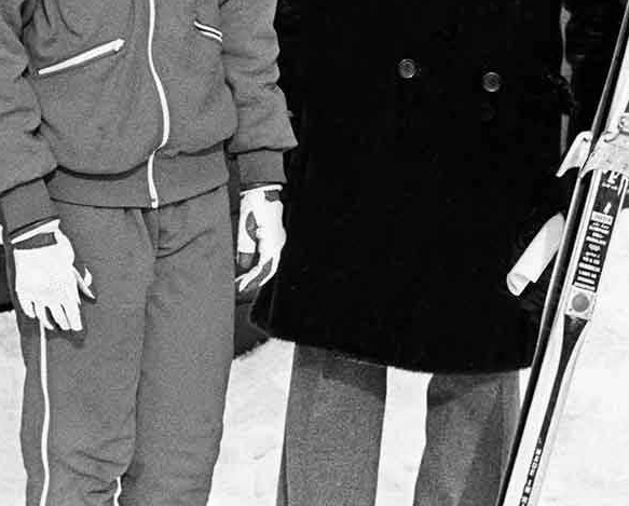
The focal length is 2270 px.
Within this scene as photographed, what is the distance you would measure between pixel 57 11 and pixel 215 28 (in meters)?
0.26

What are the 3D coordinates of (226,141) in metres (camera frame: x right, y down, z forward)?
(-0.13, -0.17, 3.39)

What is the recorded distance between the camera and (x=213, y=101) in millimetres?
3302

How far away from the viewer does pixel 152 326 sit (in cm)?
332

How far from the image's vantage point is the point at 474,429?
12.1 ft

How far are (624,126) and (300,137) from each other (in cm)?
58

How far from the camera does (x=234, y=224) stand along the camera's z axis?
5775 mm

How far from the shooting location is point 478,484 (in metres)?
3.70

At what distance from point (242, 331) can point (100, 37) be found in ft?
8.35

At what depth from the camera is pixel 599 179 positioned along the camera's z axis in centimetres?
333

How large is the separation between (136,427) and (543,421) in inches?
23.4

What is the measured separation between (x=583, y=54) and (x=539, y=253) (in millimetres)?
346

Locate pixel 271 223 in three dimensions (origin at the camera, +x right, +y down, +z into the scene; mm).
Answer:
(-65, -44, 3407)

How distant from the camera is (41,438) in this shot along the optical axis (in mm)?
3310

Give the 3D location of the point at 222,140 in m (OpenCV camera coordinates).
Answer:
(-0.13, -0.16, 3.34)

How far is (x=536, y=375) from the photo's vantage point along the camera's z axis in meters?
3.34

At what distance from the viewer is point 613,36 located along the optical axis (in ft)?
11.7

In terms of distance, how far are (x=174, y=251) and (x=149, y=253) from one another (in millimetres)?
51
